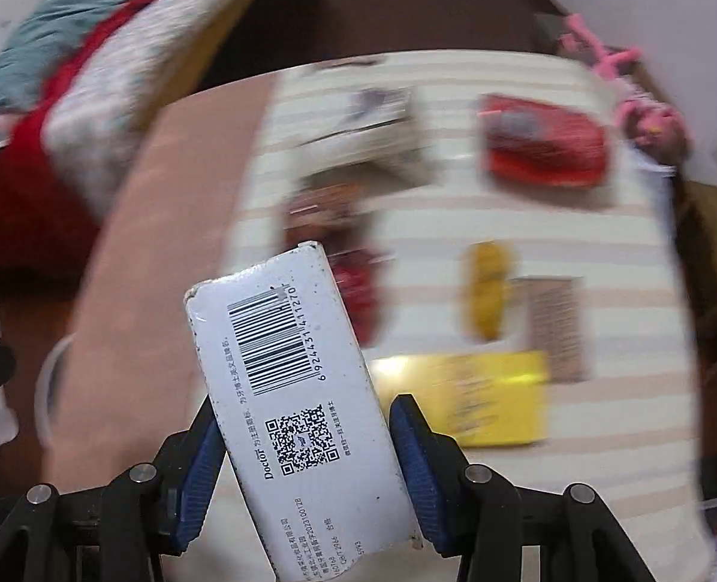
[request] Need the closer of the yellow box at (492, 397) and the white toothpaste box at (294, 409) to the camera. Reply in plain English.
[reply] Measured from the camera, the closer of the yellow box at (492, 397) and the white toothpaste box at (294, 409) is the white toothpaste box.
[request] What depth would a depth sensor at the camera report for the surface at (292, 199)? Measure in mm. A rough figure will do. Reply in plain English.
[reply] The surface at (292, 199) is at a depth of 273 mm.
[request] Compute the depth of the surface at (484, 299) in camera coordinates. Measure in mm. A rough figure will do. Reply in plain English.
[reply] From the look of it, the surface at (484, 299) is 236 mm from the camera.
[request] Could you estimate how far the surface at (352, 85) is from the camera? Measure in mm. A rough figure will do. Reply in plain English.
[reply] From where the picture was taken, the surface at (352, 85) is about 372 mm away.
